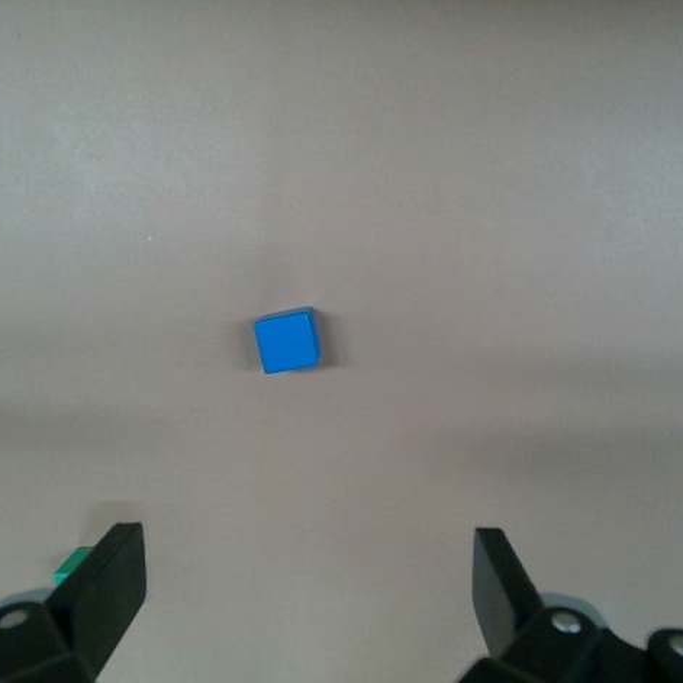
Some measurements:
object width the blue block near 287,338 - 5.3 cm
